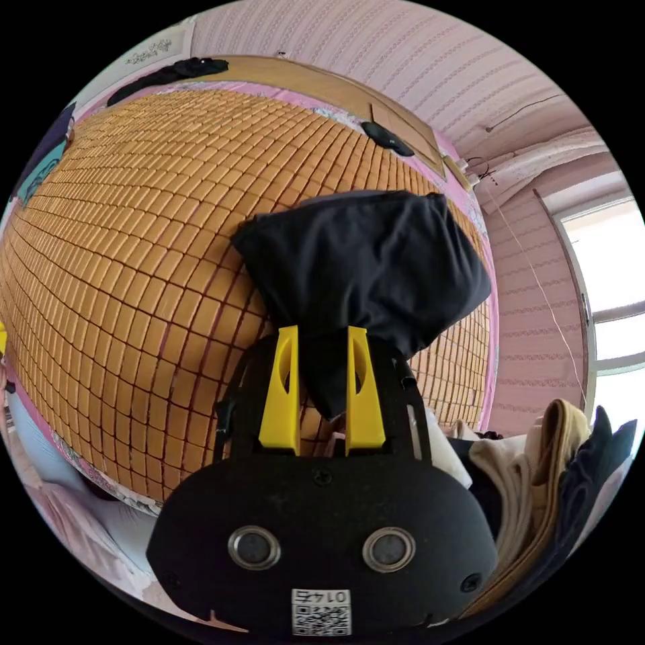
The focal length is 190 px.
In this picture, how far from the camera is pixel (372, 197)?
About 0.257 m.
